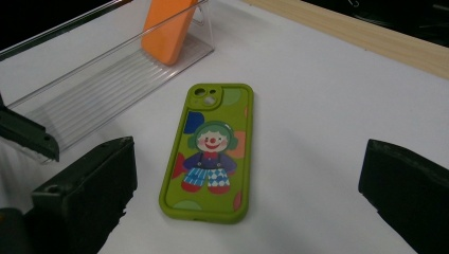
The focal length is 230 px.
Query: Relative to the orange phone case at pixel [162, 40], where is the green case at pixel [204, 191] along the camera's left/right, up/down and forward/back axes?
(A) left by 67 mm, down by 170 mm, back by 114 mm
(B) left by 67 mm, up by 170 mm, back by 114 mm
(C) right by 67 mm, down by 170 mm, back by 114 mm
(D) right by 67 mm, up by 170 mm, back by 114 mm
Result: C
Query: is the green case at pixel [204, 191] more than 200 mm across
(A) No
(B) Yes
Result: A
